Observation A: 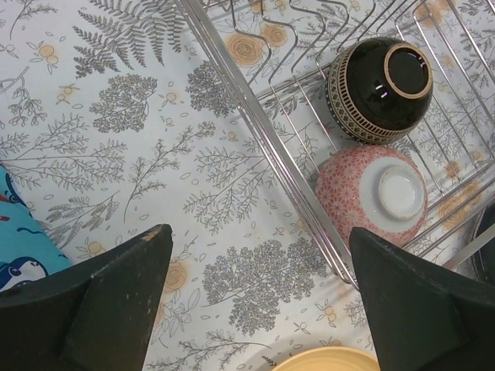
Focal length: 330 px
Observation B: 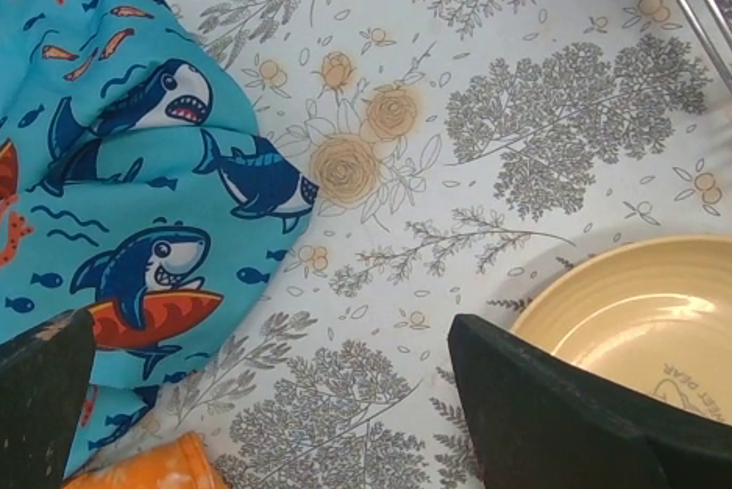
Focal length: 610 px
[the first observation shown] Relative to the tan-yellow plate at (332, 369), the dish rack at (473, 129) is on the right in the image.
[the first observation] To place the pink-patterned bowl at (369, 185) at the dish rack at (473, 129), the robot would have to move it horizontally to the right in the image.
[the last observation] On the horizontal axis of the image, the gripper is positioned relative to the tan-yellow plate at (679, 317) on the left.
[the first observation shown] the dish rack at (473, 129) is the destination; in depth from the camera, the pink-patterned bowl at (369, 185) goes farther
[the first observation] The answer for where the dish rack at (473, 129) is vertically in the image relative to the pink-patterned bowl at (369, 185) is up.
